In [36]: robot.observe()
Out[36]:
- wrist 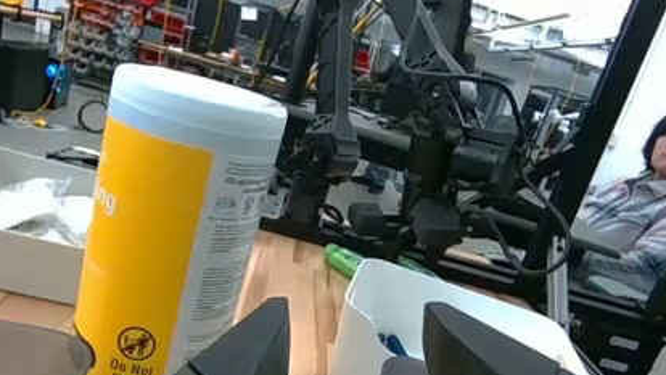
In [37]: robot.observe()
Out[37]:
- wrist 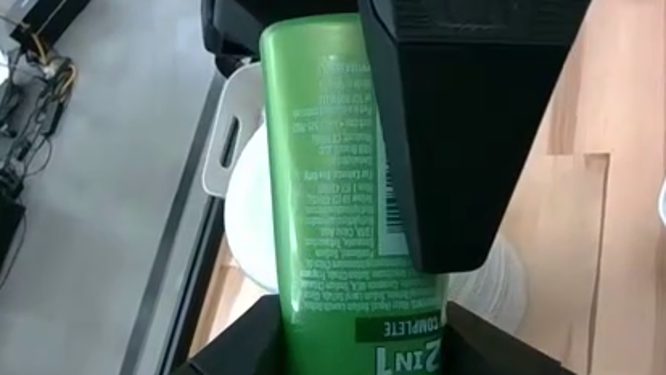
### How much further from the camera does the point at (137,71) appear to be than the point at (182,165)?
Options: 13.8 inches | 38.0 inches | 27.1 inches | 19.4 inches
19.4 inches

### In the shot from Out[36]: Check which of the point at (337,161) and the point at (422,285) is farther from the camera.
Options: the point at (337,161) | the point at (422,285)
the point at (337,161)

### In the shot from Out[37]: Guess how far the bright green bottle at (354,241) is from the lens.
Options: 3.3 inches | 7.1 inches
3.3 inches

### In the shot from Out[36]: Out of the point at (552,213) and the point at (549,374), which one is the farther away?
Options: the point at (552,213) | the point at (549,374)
the point at (552,213)

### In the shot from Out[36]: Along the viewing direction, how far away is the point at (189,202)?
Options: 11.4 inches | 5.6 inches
11.4 inches

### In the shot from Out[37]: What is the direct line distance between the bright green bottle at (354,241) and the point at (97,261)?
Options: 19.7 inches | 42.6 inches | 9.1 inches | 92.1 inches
92.1 inches

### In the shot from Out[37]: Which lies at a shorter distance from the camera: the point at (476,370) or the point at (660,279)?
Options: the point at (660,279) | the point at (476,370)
the point at (476,370)

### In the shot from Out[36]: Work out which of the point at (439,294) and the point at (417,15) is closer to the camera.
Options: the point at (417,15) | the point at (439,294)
the point at (439,294)

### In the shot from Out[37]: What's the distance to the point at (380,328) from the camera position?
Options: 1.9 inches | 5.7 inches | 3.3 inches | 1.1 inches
3.3 inches

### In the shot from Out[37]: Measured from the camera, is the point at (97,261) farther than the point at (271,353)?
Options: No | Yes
Yes

